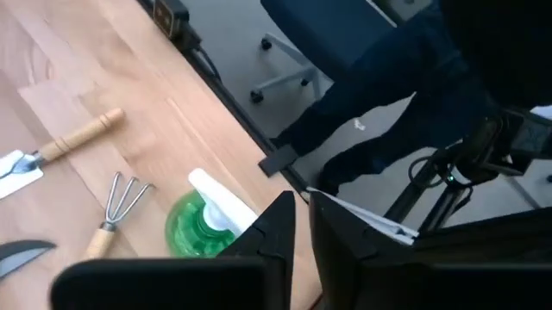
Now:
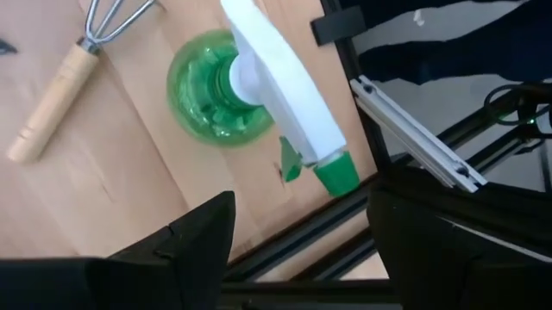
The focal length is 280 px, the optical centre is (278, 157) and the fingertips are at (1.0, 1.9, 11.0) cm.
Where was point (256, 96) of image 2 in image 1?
[223, 224]
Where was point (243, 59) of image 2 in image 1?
[208, 204]
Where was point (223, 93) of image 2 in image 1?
[204, 230]
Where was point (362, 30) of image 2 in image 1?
[297, 157]
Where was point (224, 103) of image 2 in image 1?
[208, 237]
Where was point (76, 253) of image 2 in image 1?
out of view
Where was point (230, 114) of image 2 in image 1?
[214, 242]
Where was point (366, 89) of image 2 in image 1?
[314, 195]
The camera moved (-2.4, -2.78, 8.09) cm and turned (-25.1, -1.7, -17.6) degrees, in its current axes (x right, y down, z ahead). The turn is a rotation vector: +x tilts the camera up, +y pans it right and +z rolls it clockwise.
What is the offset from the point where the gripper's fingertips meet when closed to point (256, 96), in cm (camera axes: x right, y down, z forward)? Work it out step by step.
Same point in image 1: (223, 224)
Lens distortion: small
Corrected for the turn = (223, 224) rotated by (25.1, 1.7, 17.6) degrees = (233, 83)
Shift in x = 233 − 256 = -23 px
Pixels from centre = 233 − 278 = -45 px
Depth = (focal length × move right − pixels from centre × move ahead) / shift = (280 × (-2.4) − (-45) × 8.09) / (-23) = (-672 − (-364.05)) / (-23) = -307.95 / (-23) = 13.4 cm
Right of the camera = (x − centre x) × depth / focal length = (256 − 278) × 13.4 / 280 = -1.1 cm
Down from the camera = (y − centre y) × depth / focal length = (96 − 157) × 13.4 / 280 = -2.9 cm
From the fingertips = (right, down, depth) − fingertips = (-1.1, -2.9, 13.4) − (1.0, 1.9, 11.0) = (-2.1, -4.8, 2.4) cm
Between the fingers? no
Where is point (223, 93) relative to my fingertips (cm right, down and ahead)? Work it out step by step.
Same point in image 1: (204, 230)
Lens distortion: small
Corrected for the turn = (204, 230) rotated by (25.1, 1.7, 17.6) degrees = (213, 82)
Shift in y = 82 − 93 = -11 px
Pixels from centre = 82 − 157 = -75 px
Depth = (focal length × move down − pixels from centre × move ahead) / shift = (280 × (-2.78) − (-75) × 8.09) / (-11) = (-778.4 − (-606.75)) / (-11) = -171.65 / (-11) = 15.6 cm
Right of the camera = (x − centre x) × depth / focal length = (223 − 278) × 15.6 / 280 = -3.1 cm
Down from the camera = (y − centre y) × depth / focal length = (93 − 157) × 15.6 / 280 = -3.6 cm
From the fingertips = (right, down, depth) − fingertips = (-3.1, -3.6, 15.6) − (1.0, 1.9, 11.0) = (-4.1, -5.5, 4.6) cm
Between the fingers? no
